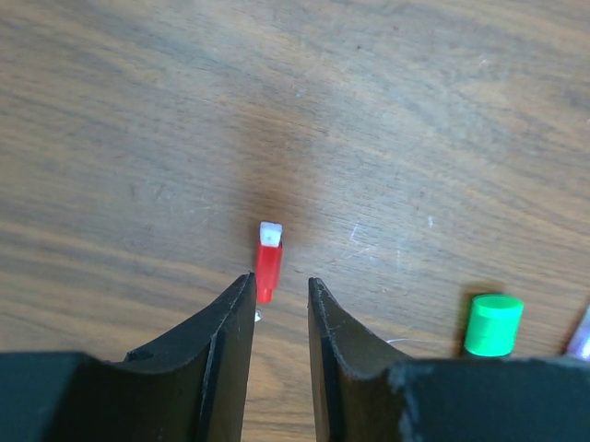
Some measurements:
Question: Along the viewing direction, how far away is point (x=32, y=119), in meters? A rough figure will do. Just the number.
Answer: 0.16

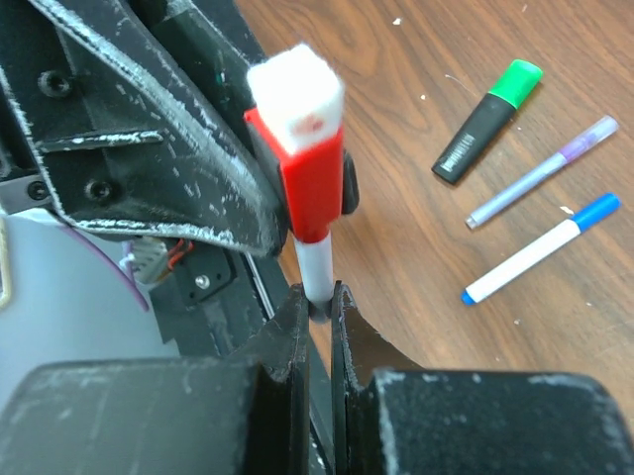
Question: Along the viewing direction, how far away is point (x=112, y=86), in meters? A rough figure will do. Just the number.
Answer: 0.09

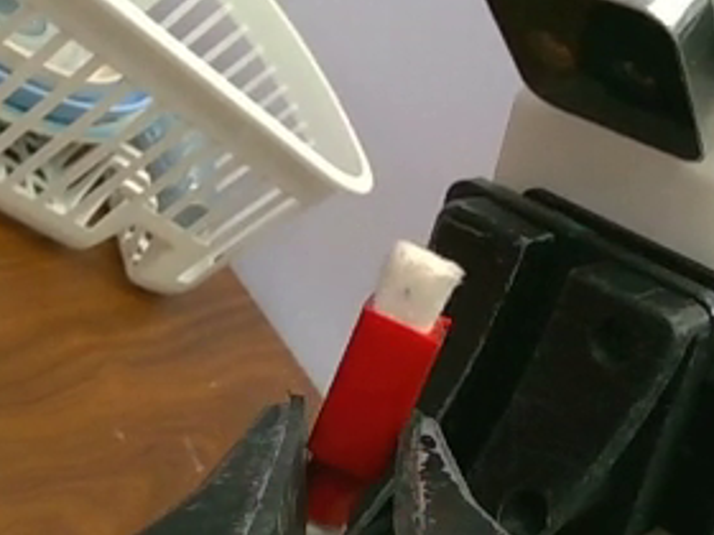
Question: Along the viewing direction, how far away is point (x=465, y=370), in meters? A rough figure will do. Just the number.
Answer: 0.18

